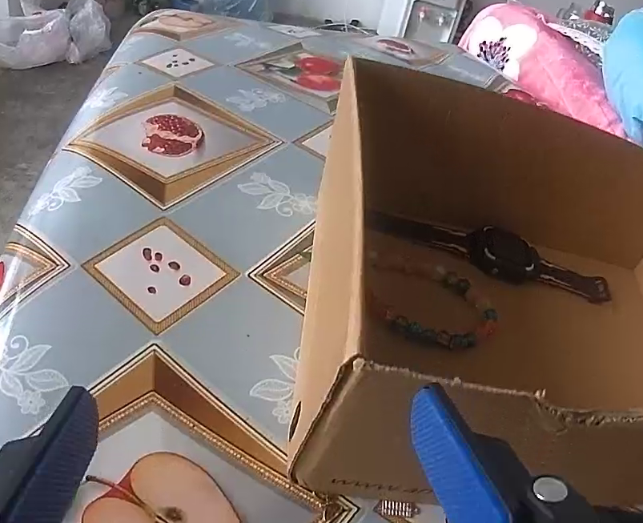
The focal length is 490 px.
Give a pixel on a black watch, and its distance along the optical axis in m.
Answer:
(502, 255), 0.333 m

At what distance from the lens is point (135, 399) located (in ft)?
0.725

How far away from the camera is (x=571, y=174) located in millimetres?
326

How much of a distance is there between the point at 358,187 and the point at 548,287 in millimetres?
234

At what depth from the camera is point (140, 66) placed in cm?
45.2

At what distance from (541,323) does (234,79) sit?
360 millimetres

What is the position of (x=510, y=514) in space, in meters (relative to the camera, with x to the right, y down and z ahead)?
(0.032, 0.041, 0.069)

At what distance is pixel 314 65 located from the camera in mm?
533

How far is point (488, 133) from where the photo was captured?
313mm

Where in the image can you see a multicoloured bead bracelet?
(438, 311)

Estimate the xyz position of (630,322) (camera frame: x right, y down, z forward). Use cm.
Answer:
(25.3, 4.7, 34.0)

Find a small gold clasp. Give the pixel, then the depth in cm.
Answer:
[395, 508], 21.4 cm

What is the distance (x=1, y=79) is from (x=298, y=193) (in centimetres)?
143.4

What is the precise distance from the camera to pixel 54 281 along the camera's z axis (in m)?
0.253

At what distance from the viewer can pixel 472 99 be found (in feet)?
0.982

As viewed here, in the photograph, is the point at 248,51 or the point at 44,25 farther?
the point at 44,25

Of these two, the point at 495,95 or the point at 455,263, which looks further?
the point at 455,263

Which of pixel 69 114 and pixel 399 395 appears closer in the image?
pixel 399 395

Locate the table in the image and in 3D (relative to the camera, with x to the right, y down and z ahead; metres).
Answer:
[174, 207], at (-0.098, -0.037, 0.318)

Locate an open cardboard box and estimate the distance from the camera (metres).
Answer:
(566, 447), 0.155 metres

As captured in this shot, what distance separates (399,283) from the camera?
31.2 cm

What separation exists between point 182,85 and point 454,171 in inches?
10.57
